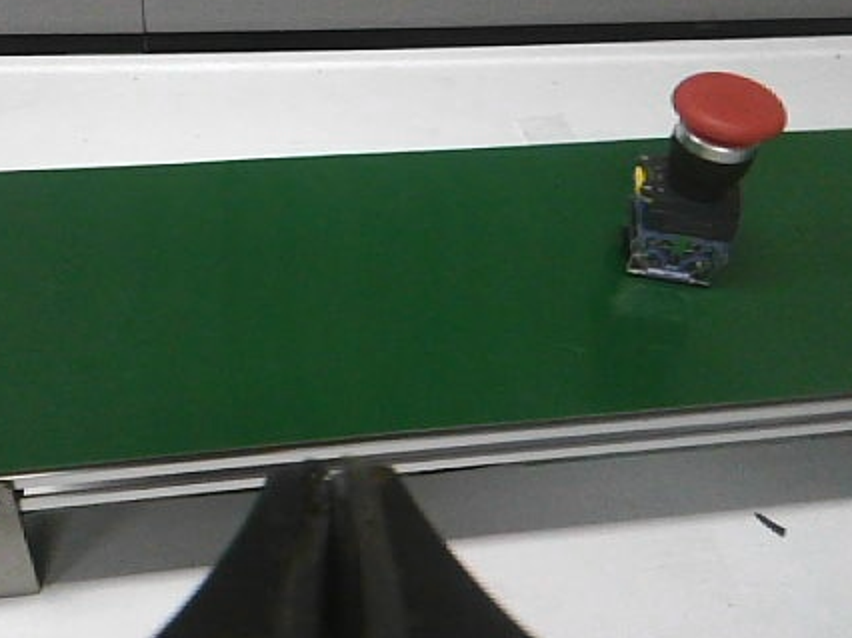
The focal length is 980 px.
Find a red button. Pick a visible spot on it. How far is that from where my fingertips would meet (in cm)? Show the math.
Where the fingertips would meet: at (326, 592), depth ≈ 11.6 cm
Red button: at (731, 111), depth ≈ 34.8 cm
Forward = object depth - fingertip depth = 34.8 - 11.6 = 23.2 cm
Right of the fingertips ≈ 14.1 cm
Down from the fingertips ≈ -10.3 cm
Total distance = sqrt(forward^2 + right^2 + down^2) = sqrt(23.2^2 + 14.1^2 + (-10.3)^2) = 29.0 cm
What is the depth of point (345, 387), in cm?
34.2
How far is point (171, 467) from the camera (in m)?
0.318
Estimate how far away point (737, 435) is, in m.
0.360
